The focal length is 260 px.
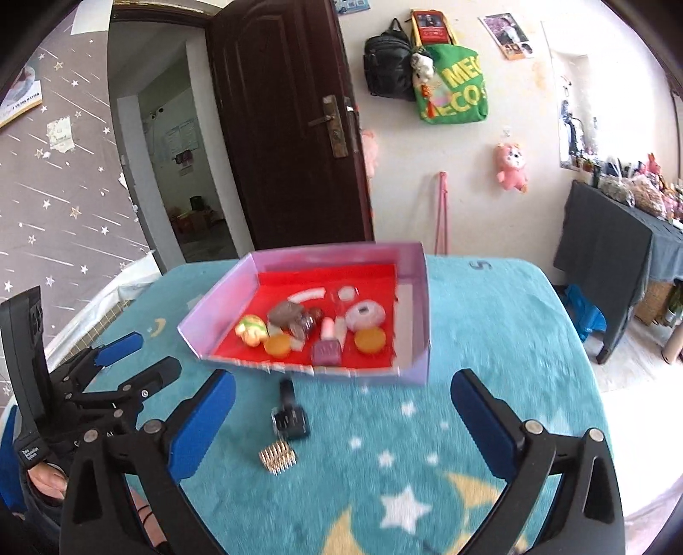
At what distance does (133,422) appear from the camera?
0.111 m

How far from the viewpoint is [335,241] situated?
120.8 centimetres

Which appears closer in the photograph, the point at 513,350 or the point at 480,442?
the point at 480,442

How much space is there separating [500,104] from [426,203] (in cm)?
68.2

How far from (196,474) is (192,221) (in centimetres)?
453.0

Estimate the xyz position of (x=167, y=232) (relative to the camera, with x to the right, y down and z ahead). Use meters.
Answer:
(-1.649, -0.600, 2.022)

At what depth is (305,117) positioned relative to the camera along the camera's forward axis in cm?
87.6

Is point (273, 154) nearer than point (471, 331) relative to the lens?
No

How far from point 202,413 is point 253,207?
4.842ft

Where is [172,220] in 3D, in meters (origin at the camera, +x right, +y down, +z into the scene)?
(-3.100, -1.397, 3.917)

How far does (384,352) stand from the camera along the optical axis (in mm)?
308

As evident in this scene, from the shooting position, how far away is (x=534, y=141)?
858mm

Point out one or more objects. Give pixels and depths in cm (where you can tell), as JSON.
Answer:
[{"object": "pale purple tray", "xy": [421, 299]}, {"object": "small gold comb", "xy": [276, 458], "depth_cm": 19.7}]

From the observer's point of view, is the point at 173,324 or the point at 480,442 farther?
the point at 173,324

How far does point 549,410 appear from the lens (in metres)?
0.190

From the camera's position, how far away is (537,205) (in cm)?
104.2

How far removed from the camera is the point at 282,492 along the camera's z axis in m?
0.186

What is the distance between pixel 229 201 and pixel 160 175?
3.901 metres
